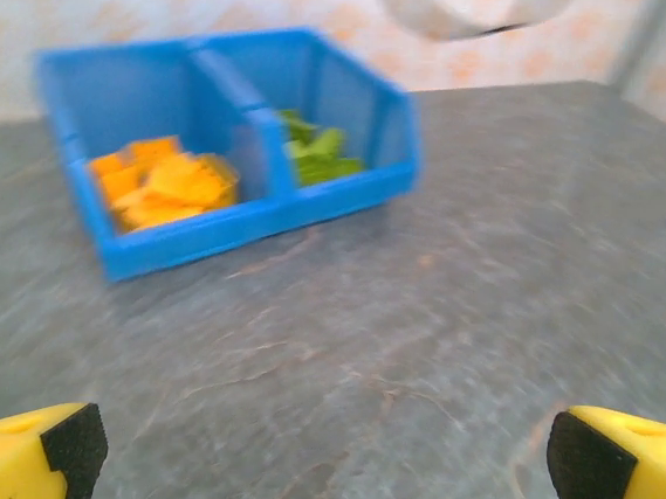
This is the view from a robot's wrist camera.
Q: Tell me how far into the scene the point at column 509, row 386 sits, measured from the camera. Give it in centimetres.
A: 35.4 cm
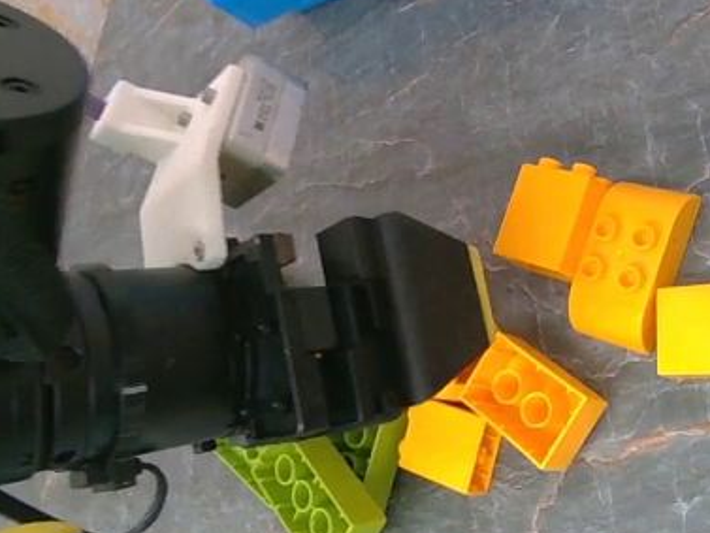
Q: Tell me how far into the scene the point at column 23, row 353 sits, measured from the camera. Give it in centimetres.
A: 17.8 cm
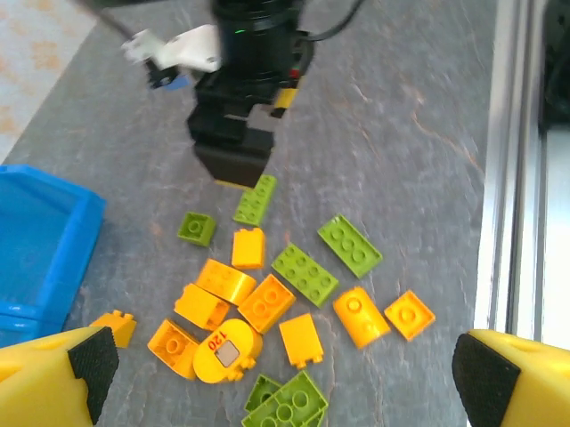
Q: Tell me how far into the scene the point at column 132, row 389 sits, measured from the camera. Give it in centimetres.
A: 35.6 cm
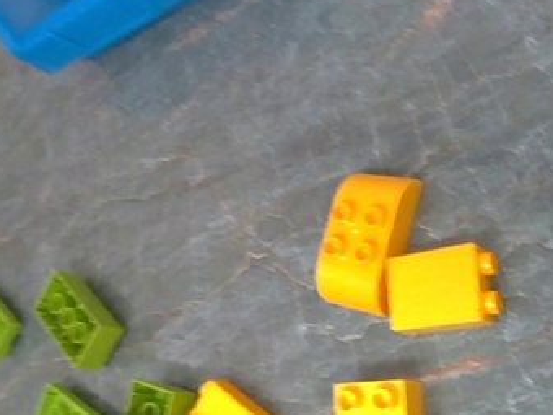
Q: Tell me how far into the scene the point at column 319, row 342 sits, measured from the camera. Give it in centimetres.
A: 30.0 cm
